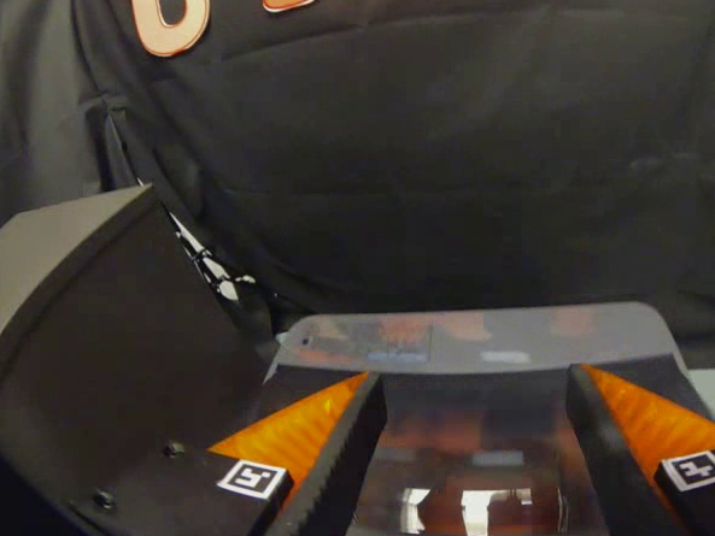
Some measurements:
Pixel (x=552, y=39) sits 18.9 inches from the camera.
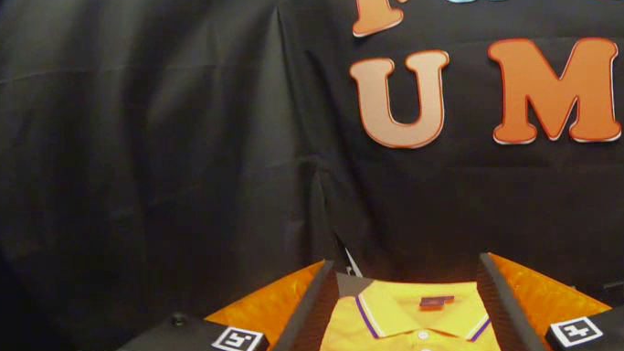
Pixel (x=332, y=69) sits 36.5 inches from the camera.
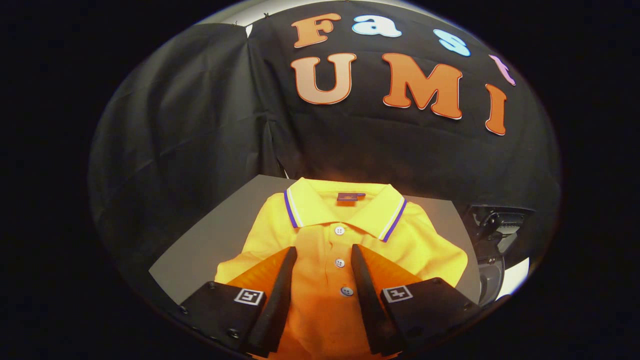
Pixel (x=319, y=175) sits 37.9 inches from the camera.
